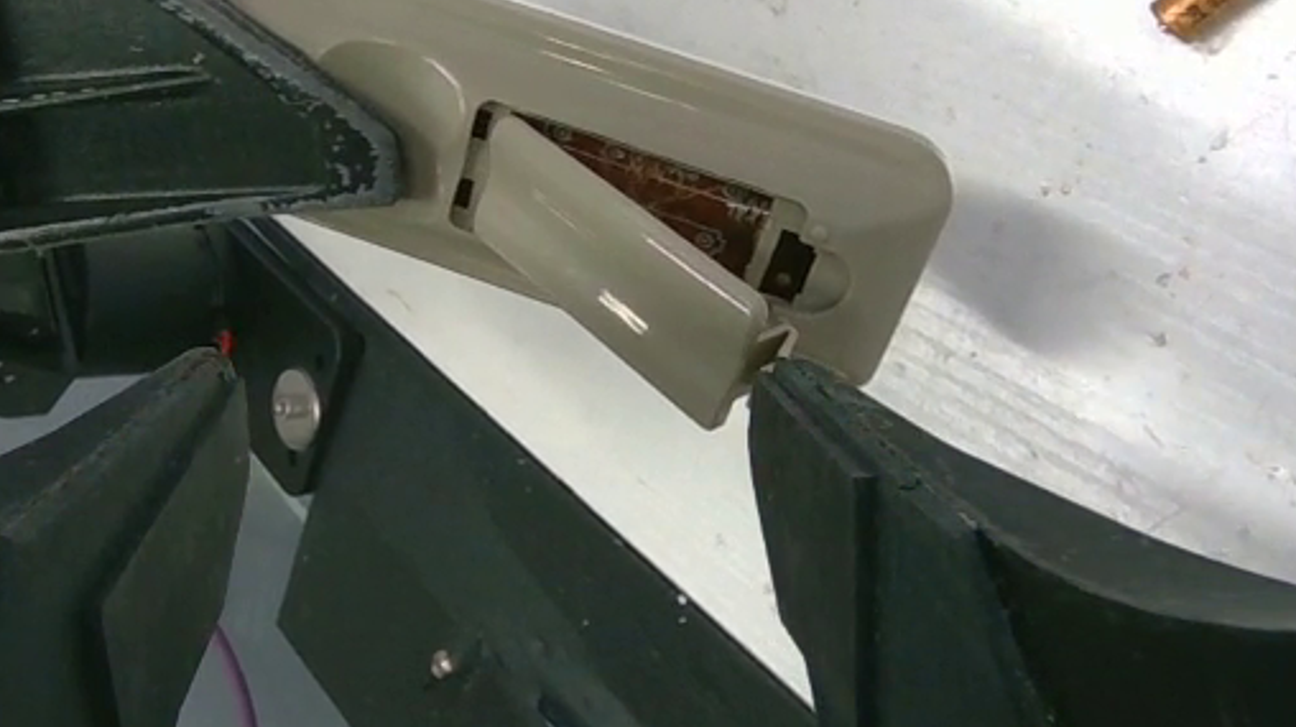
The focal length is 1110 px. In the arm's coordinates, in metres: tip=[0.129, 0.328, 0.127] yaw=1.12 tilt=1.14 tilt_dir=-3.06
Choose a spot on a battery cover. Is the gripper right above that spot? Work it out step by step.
Battery cover: pixel (621, 281)
Going straight down, the gripper lands at: (642, 360)
Gap right in the image: about -0.003 m
Gap up in the image: about 0.012 m
Image right, in the arm's axes = (cos(yaw), sin(yaw)) = (cos(1.12), sin(1.12)) = (0.436, 0.900)
Image up, in the arm's axes = (-sin(yaw), cos(yaw)) = (-0.900, 0.436)
Move = gap right * image right + gap up * image up = -0.003 * (0.436, 0.900) + 0.012 * (-0.900, 0.436) = (-0.012, 0.003) m
Target = tip + move = (0.129, 0.328) + (-0.012, 0.003) = (0.117, 0.331) m
Length of the move = sqrt((-0.012)^2 + 0.003^2) = 0.012 m
Lined up (within 0.02 m)? 0.012 < 0.02, so yes
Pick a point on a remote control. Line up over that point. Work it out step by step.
Remote control: pixel (340, 39)
Going straight down, the gripper lands at: (642, 360)
Gap right in the image: about -0.043 m
Gap up in the image: about 0.052 m
Image right, in the arm's axes = (cos(yaw), sin(yaw)) = (cos(1.12), sin(1.12)) = (0.436, 0.900)
Image up, in the arm's axes = (-sin(yaw), cos(yaw)) = (-0.900, 0.436)
Move = gap right * image right + gap up * image up = -0.043 * (0.436, 0.900) + 0.052 * (-0.900, 0.436) = (-0.066, -0.016) m
Target = tip + move = (0.129, 0.328) + (-0.066, -0.016) = (0.063, 0.312) m
Length of the move = sqrt((-0.066)^2 + (-0.016)^2) = 0.068 m
Already lined up (within 0.02 m)? 0.068 >= 0.02, so no
